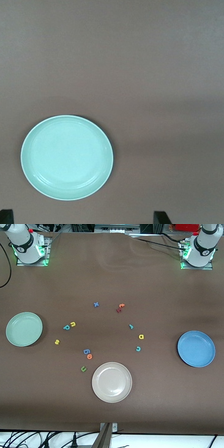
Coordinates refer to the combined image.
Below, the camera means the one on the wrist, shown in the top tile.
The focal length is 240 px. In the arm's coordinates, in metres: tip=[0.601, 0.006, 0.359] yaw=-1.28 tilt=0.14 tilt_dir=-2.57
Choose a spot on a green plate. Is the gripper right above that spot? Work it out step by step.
Green plate: at (66, 157)
Where the gripper would land: (88, 117)
Error right in the picture ≈ -0.051 m
Error up in the picture ≈ -0.091 m
Picture right, in the arm's axes = (cos(yaw), sin(yaw)) = (cos(-1.28), sin(-1.28)) = (0.287, -0.958)
Picture up, in the arm's axes = (-sin(yaw), cos(yaw)) = (0.958, 0.287)
Move = error right × picture right + error up × picture up = -0.051 × (0.287, -0.958) + (-0.091) × (0.958, 0.287) = (-0.102, 0.023) m
Target = tip + move = (0.601, 0.006) + (-0.102, 0.023) = (0.499, 0.029) m
Length of the move = √((-0.102)² + 0.023²) = 0.105 m
Lined up (within 0.02 m)? 0.105 ≥ 0.02, so no
